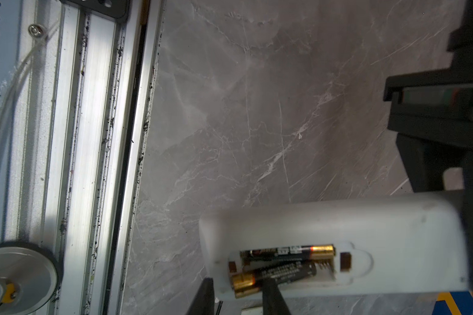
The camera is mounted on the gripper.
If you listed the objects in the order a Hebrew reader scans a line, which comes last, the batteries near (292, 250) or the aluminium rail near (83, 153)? the aluminium rail
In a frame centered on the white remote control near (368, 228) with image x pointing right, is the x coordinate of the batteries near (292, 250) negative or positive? negative
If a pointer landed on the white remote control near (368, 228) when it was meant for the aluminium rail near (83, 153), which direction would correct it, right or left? left
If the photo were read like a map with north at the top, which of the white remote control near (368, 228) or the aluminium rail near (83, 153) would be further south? the white remote control
